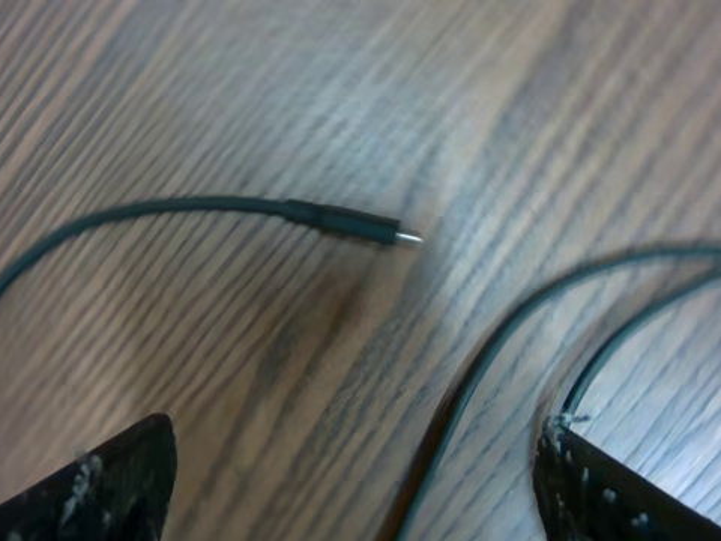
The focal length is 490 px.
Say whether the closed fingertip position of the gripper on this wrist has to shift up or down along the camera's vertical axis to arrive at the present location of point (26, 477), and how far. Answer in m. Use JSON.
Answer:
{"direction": "down", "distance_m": 0.034}

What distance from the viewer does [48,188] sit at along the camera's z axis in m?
0.150

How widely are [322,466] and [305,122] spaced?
0.108m

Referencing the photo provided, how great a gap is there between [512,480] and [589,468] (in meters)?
0.089

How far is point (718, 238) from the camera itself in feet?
0.484

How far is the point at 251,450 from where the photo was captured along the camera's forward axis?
15.6 cm

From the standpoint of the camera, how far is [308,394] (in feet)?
0.505

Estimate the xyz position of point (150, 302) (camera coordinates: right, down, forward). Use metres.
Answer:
(-0.066, 0.010, 0.153)

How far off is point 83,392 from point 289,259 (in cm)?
7.9

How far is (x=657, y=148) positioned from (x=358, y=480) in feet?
0.453

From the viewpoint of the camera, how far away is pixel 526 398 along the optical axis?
15.3 cm

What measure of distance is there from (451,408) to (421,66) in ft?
0.344

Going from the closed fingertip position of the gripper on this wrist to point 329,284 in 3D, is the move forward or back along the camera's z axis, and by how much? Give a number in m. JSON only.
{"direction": "forward", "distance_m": 0.056}

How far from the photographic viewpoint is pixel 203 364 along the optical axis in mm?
154

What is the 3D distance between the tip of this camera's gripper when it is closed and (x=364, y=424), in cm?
6.1

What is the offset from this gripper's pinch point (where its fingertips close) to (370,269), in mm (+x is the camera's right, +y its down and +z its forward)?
(4, -34, 55)

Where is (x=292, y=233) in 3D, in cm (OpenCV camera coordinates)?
(-2.1, -1.1, 15.0)

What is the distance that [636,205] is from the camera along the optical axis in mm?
147

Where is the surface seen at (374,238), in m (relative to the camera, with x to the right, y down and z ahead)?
(0.004, -0.010, 0.147)

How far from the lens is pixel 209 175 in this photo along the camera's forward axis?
0.488 ft

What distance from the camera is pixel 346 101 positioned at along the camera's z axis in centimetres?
14.6
